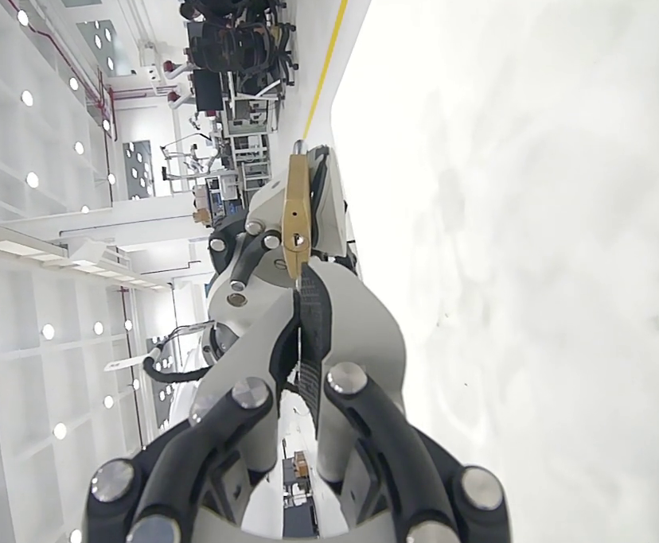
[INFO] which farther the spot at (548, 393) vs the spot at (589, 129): the spot at (548, 393)
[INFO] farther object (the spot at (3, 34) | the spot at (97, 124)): the spot at (97, 124)
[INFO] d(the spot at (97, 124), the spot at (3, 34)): 203 centimetres
